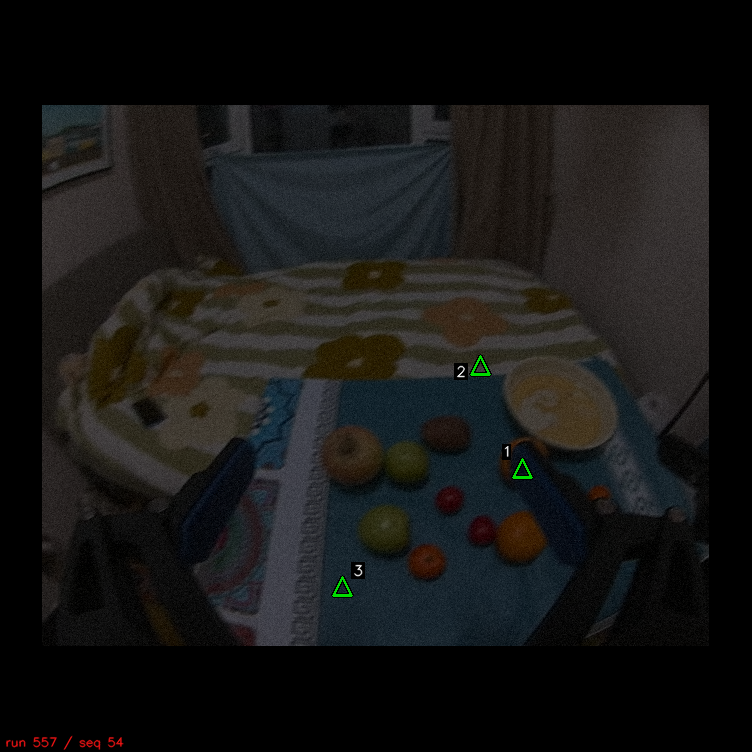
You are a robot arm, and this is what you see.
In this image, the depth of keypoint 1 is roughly 10cm.
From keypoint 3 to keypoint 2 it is 68cm.
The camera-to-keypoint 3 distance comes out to 26cm.
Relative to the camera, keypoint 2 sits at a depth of 80cm.
